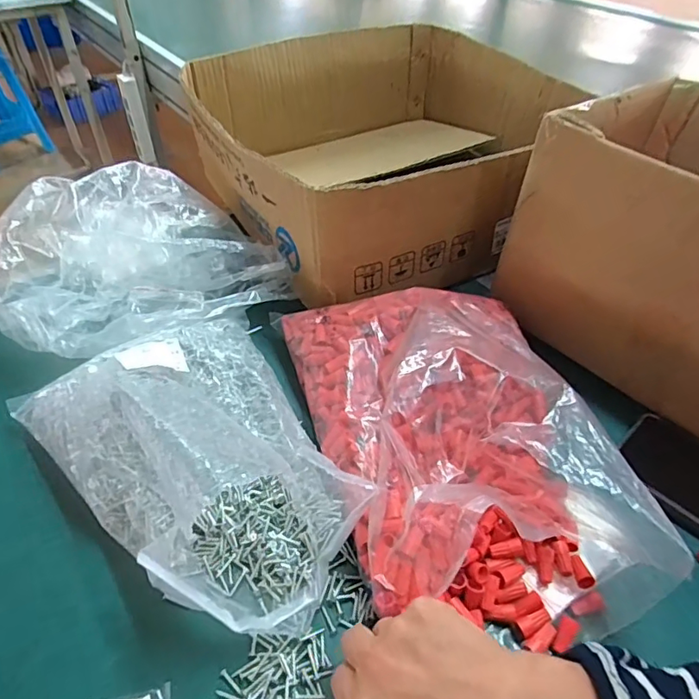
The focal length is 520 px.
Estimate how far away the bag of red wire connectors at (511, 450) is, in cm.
40.5
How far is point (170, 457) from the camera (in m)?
0.344
